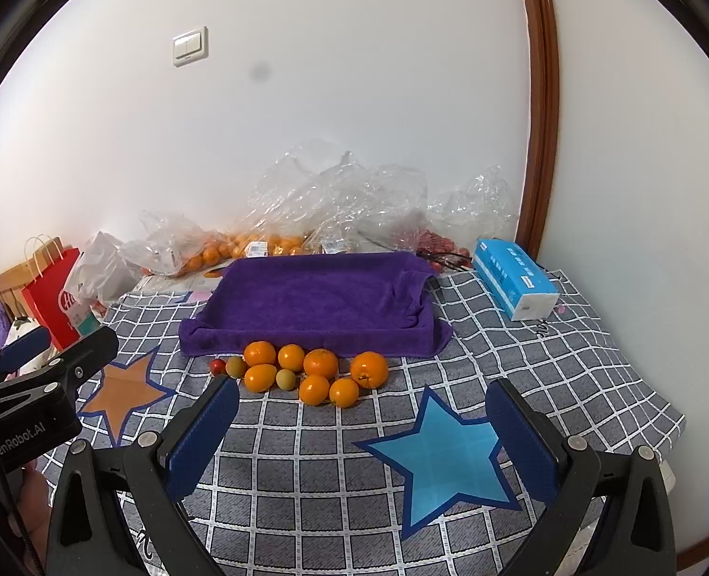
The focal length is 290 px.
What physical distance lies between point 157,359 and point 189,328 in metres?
0.084

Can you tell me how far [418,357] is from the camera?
34.8 centimetres

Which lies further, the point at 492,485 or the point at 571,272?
the point at 571,272

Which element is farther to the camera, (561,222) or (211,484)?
(561,222)

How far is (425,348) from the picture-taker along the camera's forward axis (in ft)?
1.141

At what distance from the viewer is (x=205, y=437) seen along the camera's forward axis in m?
0.077

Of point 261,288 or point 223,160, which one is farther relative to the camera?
point 223,160

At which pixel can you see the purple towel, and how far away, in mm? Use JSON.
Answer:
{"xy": [310, 295], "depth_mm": 471}

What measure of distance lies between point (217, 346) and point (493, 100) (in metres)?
0.730

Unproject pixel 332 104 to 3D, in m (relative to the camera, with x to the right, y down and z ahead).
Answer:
(-0.047, -0.381, 0.514)

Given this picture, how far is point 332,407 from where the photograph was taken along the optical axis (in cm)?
30.2

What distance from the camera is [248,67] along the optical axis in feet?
1.469

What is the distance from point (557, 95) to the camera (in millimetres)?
430

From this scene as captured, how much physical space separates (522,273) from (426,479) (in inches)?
12.83

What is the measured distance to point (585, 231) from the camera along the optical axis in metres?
0.456

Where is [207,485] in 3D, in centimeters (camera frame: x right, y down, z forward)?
(-14.8, 19.4, 21.0)

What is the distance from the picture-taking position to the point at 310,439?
0.862ft

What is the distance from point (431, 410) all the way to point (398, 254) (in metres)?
0.295
